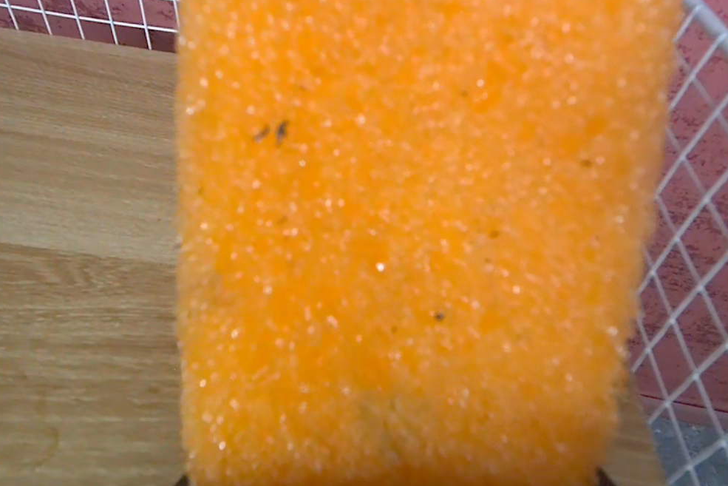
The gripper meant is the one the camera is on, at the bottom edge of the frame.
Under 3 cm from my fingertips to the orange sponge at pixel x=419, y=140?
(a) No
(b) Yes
a

